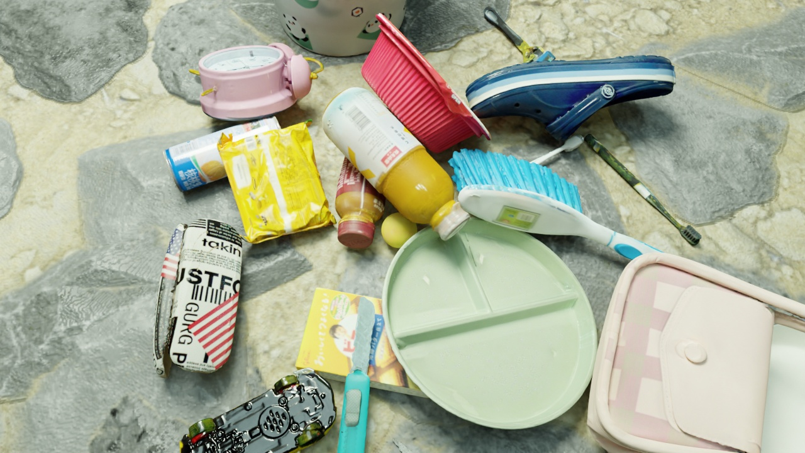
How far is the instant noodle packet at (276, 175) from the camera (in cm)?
65.1
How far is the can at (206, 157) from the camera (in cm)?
68.4
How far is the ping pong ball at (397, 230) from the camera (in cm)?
65.0
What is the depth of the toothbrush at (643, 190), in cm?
69.9
